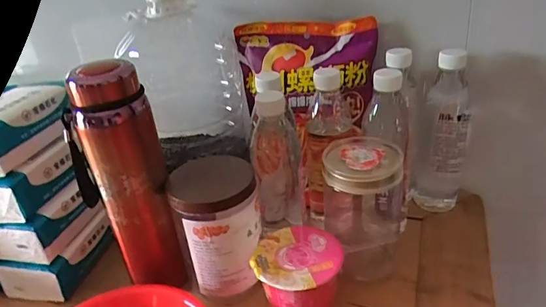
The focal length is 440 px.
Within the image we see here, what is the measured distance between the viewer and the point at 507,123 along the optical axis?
60.2 cm

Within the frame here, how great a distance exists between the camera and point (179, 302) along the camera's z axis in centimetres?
47.9

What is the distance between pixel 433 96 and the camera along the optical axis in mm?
571

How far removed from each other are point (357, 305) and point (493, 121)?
1.032ft

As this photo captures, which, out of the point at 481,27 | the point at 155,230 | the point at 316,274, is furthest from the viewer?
the point at 481,27

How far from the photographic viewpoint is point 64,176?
0.526 metres

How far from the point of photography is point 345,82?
57.9cm

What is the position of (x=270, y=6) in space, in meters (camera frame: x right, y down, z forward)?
(-0.003, -0.223, 0.664)

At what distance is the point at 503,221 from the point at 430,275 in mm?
215

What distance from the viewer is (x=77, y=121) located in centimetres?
43.0

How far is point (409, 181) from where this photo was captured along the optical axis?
632mm

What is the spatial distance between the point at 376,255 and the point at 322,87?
21.9 cm

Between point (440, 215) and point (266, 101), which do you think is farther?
point (440, 215)

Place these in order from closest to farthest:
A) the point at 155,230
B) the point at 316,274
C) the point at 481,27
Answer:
the point at 316,274 → the point at 155,230 → the point at 481,27

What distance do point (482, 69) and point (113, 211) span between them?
467 mm

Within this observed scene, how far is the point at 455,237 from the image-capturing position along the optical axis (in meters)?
0.566

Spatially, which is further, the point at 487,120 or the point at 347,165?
the point at 487,120

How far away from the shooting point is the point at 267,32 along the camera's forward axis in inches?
23.76

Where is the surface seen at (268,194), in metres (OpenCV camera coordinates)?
(-0.005, 0.053, 0.563)

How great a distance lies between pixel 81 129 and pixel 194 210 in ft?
0.449

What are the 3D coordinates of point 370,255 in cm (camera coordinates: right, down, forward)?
(12.1, 12.7, 54.2)

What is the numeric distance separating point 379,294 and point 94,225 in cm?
36.2
